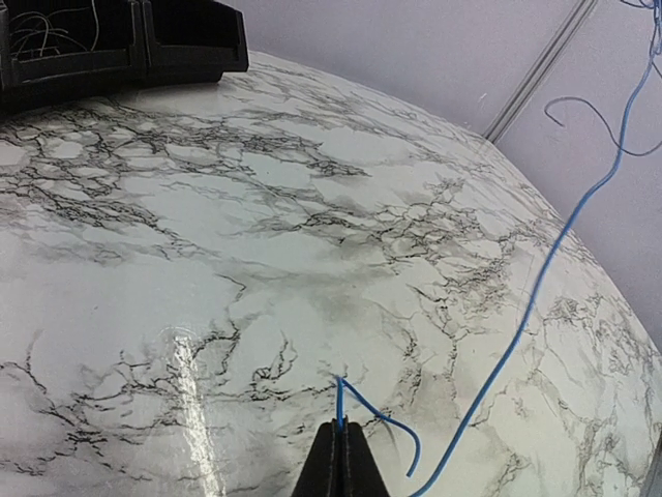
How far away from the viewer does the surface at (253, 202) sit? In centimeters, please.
22.1cm
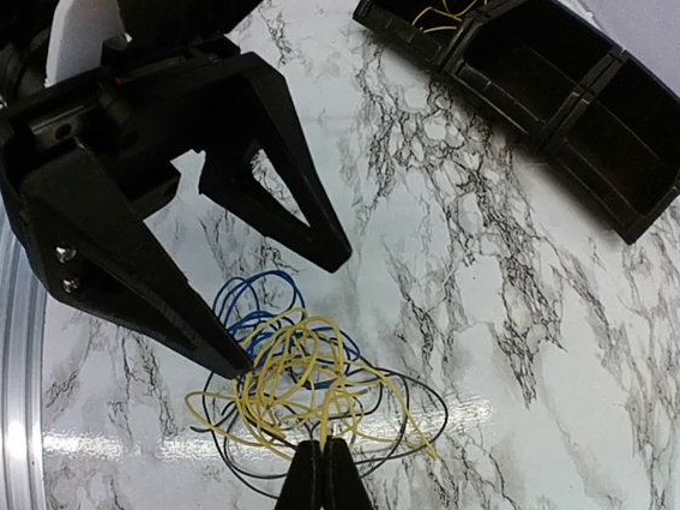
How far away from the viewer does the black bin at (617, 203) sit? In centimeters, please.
30.7cm
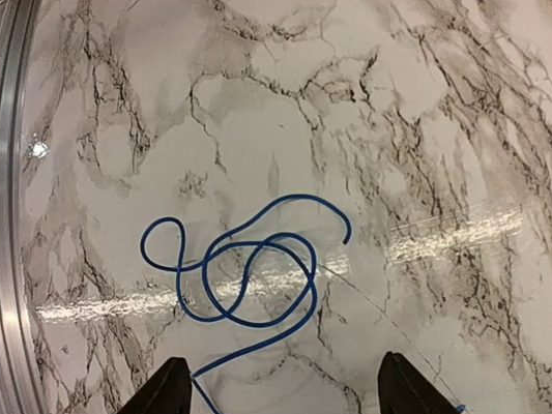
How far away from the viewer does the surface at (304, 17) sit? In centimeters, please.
17.4cm
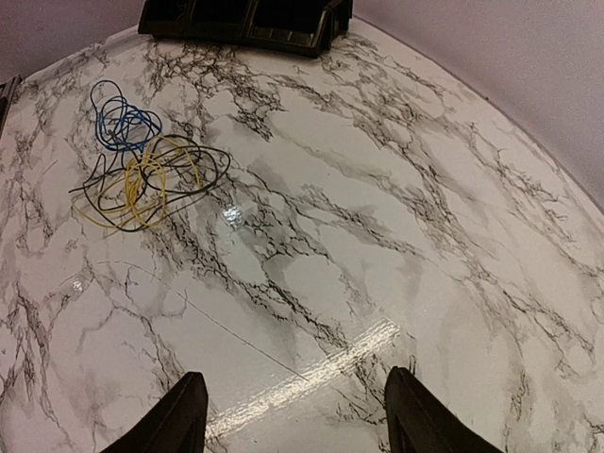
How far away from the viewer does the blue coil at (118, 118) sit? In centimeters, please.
38.6cm
